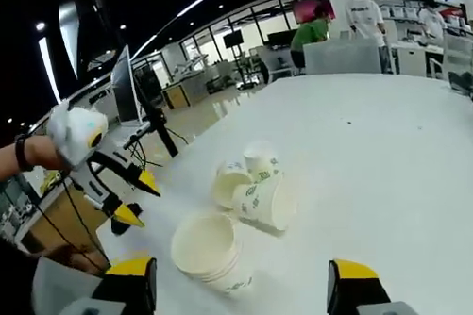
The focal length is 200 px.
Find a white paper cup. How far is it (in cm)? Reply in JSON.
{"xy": [268, 202], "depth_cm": 26.3}
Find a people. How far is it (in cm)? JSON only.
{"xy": [364, 17], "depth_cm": 132.2}
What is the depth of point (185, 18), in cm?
440.9
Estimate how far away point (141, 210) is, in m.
0.457
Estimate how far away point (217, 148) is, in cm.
59.6
